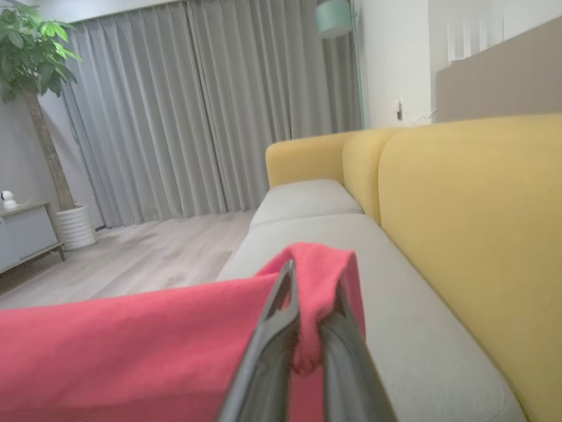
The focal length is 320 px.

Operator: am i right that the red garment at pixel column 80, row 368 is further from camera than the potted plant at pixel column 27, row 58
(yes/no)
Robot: no
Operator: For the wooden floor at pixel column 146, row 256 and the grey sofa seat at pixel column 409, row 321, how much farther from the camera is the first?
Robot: 1.95 meters
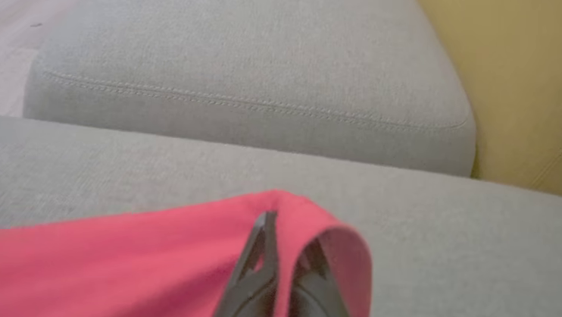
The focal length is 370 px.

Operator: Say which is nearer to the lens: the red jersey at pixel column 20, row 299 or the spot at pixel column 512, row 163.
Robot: the red jersey at pixel column 20, row 299
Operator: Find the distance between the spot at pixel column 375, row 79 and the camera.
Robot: 0.45 meters
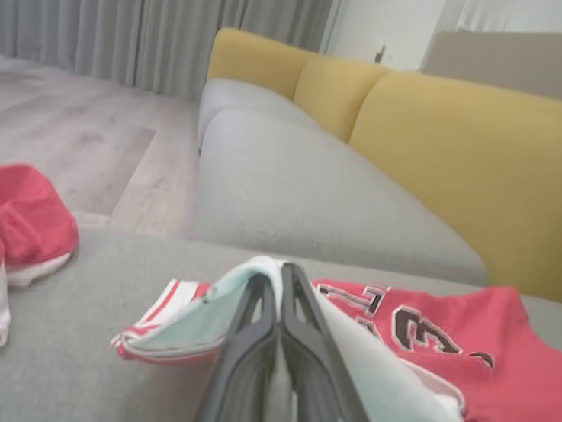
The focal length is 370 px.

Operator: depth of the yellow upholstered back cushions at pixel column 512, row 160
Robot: 0.82 meters
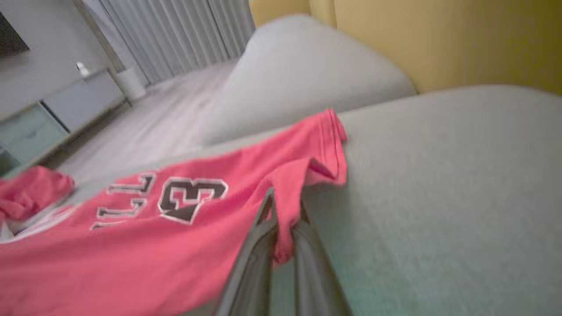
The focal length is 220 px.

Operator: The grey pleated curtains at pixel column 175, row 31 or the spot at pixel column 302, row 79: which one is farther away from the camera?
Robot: the grey pleated curtains at pixel column 175, row 31
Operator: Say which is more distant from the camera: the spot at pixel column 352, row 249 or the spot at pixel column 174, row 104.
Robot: the spot at pixel column 174, row 104
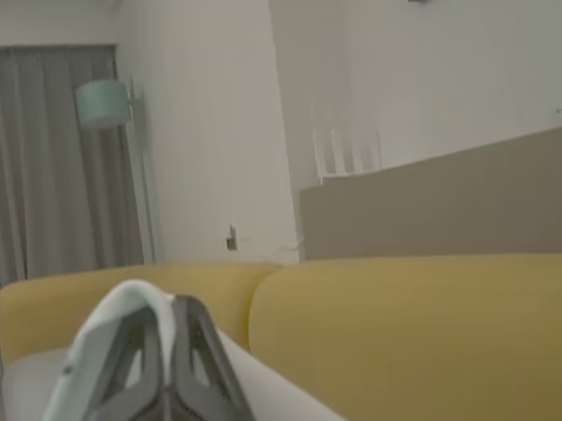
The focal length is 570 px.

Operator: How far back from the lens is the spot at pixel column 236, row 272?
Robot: 1.72 meters
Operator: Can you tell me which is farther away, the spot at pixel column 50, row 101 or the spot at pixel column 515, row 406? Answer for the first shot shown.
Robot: the spot at pixel column 50, row 101
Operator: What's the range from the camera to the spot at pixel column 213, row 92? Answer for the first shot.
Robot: 3.48 meters
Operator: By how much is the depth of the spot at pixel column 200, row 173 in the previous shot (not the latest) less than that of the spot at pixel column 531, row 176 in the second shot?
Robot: 0.16 meters
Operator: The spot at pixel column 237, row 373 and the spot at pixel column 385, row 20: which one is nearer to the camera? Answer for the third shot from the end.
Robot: the spot at pixel column 237, row 373
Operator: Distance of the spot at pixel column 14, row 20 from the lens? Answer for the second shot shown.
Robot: 1.17 meters
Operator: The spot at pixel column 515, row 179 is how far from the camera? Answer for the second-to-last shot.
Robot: 0.18 meters
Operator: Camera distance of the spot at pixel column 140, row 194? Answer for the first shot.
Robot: 3.76 meters
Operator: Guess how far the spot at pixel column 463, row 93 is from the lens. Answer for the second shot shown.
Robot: 0.49 meters
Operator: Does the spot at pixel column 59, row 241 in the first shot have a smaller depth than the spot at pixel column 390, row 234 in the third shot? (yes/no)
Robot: no
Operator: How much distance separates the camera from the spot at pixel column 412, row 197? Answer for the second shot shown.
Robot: 0.29 meters
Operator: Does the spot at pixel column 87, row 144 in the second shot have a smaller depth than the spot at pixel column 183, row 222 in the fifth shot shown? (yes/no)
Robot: yes
